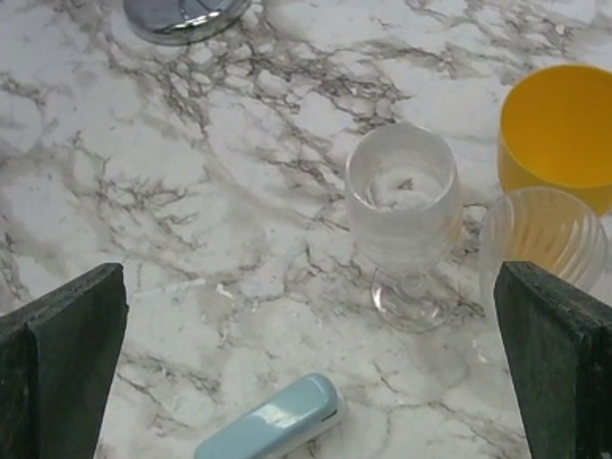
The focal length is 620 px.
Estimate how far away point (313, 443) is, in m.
0.437
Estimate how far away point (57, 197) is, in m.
0.580
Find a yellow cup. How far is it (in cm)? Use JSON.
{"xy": [578, 128], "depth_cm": 37.8}
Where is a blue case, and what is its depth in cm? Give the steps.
Location: (307, 407)
Edge pixels: (253, 409), (282, 455)
Apparent size = √((282 - 253)² + (455 - 409)²) = 54 px
Actual size ≈ 3.5 cm
Distance from the camera = focal length × actual size / apparent size = 620 × 3.5 / 54 = 40.2 cm
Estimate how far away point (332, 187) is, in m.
0.539
